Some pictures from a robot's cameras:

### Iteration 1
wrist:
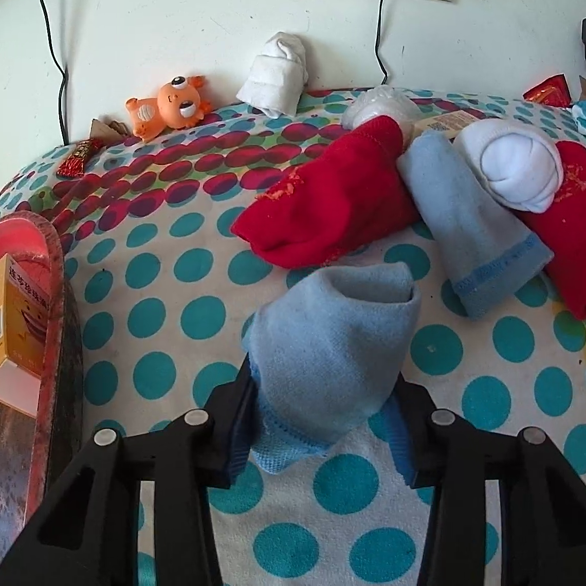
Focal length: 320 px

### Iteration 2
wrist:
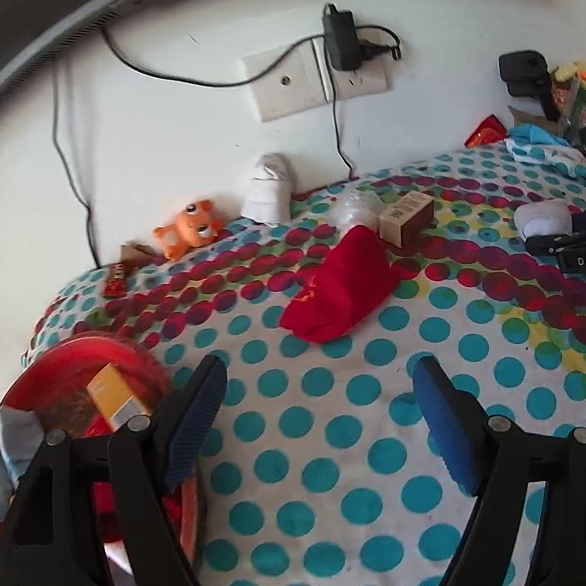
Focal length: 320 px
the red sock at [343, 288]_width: 5.4 centimetres
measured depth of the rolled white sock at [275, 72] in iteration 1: 23.8 centimetres
